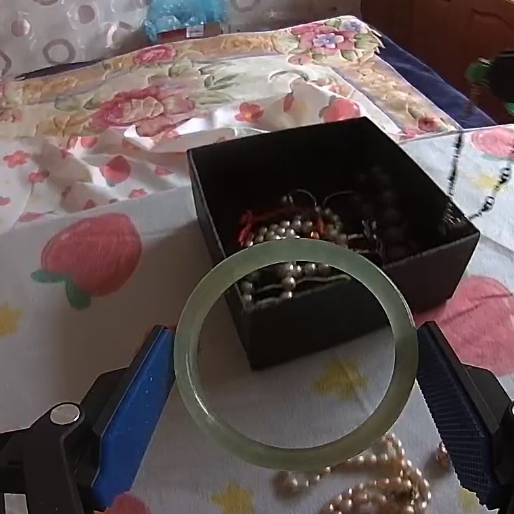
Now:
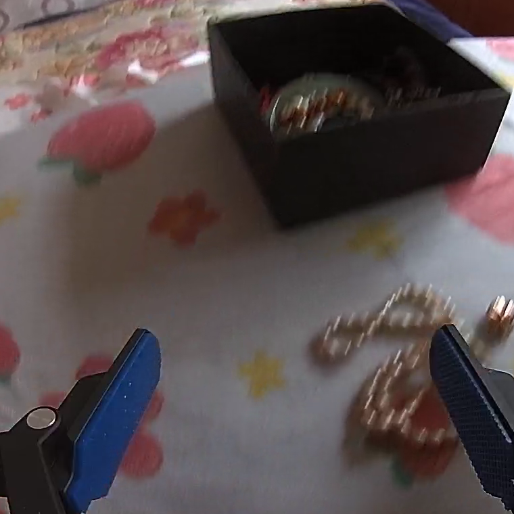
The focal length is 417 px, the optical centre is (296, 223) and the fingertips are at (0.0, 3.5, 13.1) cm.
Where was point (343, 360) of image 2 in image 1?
[303, 492]
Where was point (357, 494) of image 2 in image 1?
out of view
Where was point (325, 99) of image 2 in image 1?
[301, 238]
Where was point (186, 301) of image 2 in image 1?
[170, 433]
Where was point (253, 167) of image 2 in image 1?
[231, 304]
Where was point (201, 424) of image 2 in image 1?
out of view
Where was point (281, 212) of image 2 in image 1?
[253, 358]
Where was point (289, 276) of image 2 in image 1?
[261, 416]
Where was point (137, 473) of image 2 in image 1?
out of view
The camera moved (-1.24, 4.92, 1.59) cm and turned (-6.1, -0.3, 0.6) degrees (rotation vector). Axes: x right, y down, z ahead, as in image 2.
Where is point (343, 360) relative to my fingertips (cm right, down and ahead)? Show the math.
Match in image 1: (303, 492)
Lens distortion: too large to triangulate
Estimated depth ≈ 15.3 cm
Right of the camera ≈ 1.8 cm
Down from the camera ≈ 5.2 cm
From the fingertips = (right, down, depth) − fingertips = (1.8, 5.2, 15.3) − (0.0, 3.5, 13.1) = (1.8, 1.7, 2.2) cm
Would closing now pinch that exact spot? no
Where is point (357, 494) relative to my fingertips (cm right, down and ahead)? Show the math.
Match in image 1: out of view, so can't triangulate
Estimated depth ≈ 11.9 cm
Right of the camera ≈ 2.1 cm
Down from the camera ≈ 9.2 cm
From the fingertips = (right, down, depth) − fingertips = (2.1, 9.2, 11.9) − (0.0, 3.5, 13.1) = (2.1, 5.7, -1.2) cm
Would closing now pinch that exact spot? no
